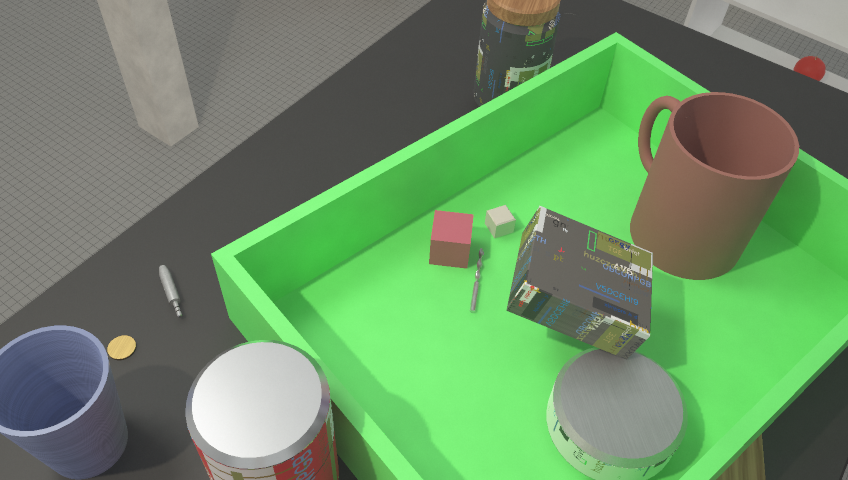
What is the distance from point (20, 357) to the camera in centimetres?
44.6

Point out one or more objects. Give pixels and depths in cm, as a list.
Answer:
- block (500,221): 59.7 cm
- box (583,283): 48.9 cm

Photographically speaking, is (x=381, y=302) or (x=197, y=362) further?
(x=381, y=302)

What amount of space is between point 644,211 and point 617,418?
0.179 meters

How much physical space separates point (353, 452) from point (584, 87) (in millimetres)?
385

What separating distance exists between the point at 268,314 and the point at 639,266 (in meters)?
0.247

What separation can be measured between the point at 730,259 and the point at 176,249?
1.389ft

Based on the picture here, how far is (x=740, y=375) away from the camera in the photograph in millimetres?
538

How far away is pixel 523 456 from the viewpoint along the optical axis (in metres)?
0.493

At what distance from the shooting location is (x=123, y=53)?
5.843 ft

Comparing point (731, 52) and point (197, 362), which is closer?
point (197, 362)

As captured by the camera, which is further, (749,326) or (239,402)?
(749,326)

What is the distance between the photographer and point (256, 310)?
47.4 centimetres

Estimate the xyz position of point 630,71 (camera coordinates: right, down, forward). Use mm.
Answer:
(179, -146, 664)

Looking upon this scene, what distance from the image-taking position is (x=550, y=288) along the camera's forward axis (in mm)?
477

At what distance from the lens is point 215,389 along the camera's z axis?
0.397 metres

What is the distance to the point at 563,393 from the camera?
1.588 feet

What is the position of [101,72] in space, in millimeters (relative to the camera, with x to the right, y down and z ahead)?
(-896, -465, 2124)
